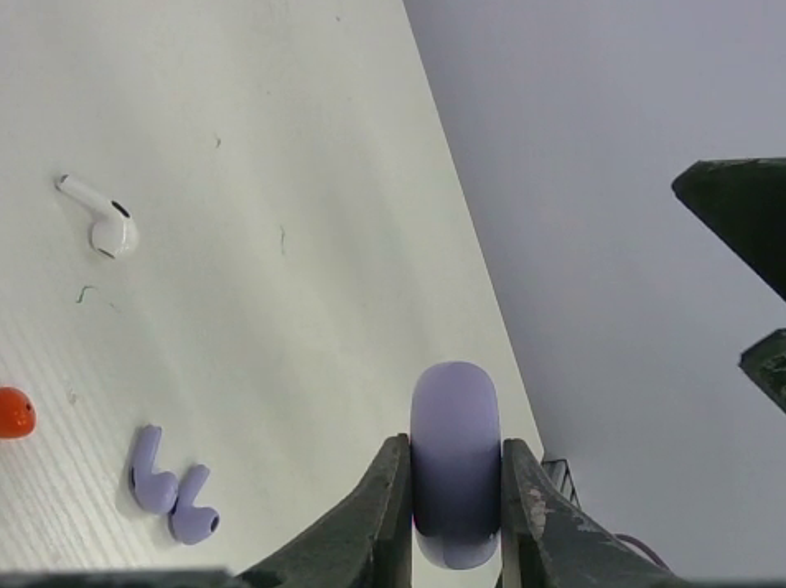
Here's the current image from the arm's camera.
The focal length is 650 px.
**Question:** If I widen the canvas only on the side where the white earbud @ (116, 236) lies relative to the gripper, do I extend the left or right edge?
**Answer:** left

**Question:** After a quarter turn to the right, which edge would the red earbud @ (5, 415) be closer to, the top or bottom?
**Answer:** top

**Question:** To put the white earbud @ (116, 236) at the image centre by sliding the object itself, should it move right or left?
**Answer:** right

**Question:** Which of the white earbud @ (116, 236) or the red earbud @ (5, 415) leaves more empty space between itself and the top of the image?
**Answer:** the red earbud

